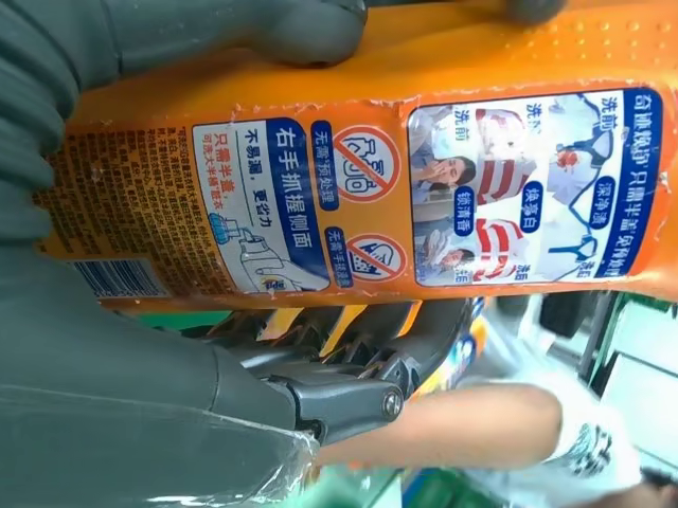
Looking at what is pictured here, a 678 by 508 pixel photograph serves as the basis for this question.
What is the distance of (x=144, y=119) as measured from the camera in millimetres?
105

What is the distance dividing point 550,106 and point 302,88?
5.1cm

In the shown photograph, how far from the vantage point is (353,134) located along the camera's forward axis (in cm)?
9.6

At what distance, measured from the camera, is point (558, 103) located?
89 millimetres

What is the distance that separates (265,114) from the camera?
99mm

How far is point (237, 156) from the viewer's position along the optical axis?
10.2cm

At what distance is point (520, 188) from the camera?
0.316 feet

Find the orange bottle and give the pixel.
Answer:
(422, 180)

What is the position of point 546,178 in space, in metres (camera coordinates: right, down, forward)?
(0.044, -0.016, 0.094)

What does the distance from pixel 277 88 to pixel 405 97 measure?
1.10 inches

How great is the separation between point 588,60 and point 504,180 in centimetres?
2.9

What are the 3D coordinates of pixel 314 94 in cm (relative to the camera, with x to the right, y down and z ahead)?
(-0.5, -3.4, 9.8)

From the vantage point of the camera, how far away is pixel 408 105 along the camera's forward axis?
0.305ft

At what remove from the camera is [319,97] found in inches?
3.82
